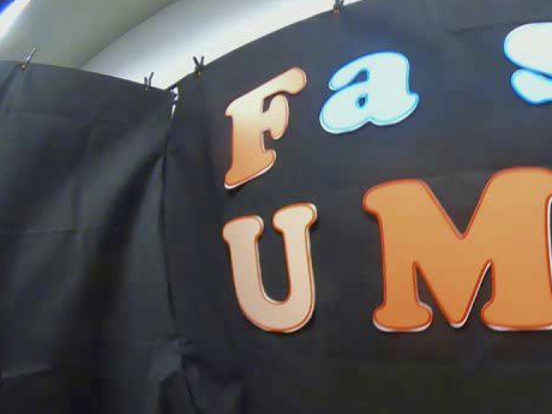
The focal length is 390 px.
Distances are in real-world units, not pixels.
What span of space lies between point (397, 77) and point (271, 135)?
376 mm

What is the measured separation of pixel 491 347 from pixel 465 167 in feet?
1.283

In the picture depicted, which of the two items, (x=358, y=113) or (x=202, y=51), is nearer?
(x=358, y=113)

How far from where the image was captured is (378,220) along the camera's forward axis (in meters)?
0.773

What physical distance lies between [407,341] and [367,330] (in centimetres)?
9.2

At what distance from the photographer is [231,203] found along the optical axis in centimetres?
112.1

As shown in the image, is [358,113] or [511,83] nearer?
[511,83]

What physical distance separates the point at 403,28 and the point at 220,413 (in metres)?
1.321

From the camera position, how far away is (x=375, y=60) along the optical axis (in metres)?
0.915

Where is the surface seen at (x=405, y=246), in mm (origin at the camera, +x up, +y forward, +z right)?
(-84, 712, 243)

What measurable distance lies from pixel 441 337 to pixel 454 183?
338 mm

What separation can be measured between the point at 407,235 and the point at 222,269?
57.5 cm

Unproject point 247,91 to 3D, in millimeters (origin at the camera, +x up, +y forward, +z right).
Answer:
(419, 1225, -122)

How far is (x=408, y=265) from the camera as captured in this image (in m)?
0.699

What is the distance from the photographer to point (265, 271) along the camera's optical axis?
96.4 centimetres

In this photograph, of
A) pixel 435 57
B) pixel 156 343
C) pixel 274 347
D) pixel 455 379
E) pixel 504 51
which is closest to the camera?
pixel 455 379

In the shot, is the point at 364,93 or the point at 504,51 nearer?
the point at 504,51

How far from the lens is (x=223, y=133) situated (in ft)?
4.062

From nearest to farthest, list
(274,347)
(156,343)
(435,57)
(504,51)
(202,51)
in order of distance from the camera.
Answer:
1. (504,51)
2. (435,57)
3. (274,347)
4. (156,343)
5. (202,51)

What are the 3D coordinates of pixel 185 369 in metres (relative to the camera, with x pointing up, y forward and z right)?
(-0.515, 1.093, -0.311)

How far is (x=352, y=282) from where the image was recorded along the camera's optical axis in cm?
78.4

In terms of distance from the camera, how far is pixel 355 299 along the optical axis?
0.772 meters

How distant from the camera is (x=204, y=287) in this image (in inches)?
45.46
